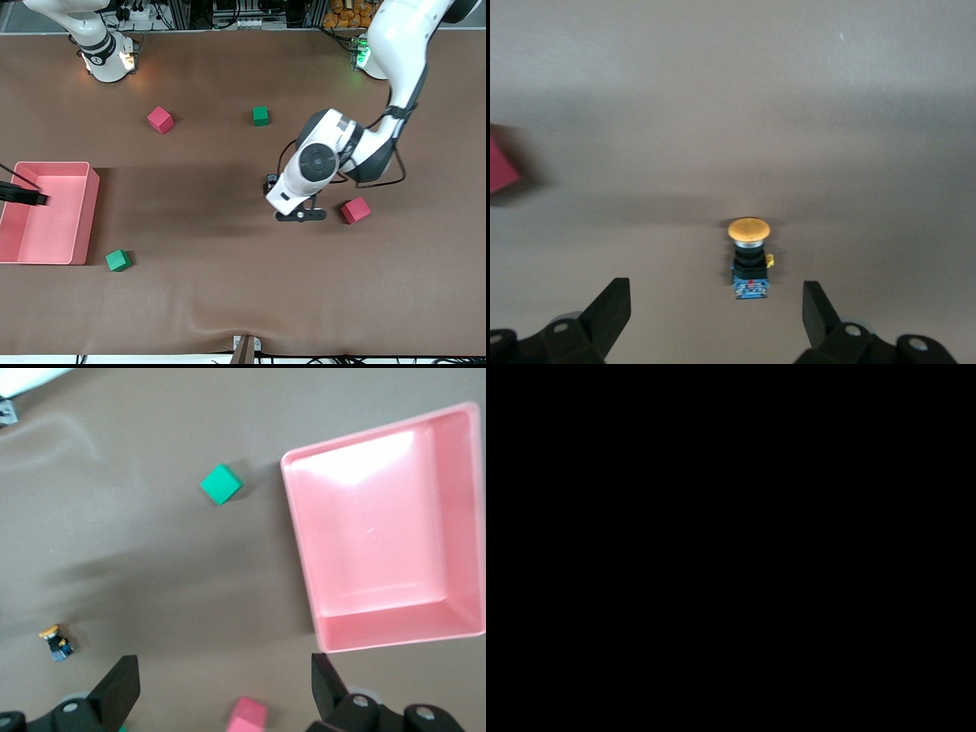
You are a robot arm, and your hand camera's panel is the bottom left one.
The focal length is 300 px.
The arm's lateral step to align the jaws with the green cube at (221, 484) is 2.4 centimetres left.
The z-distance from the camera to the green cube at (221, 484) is 47.5 centimetres.
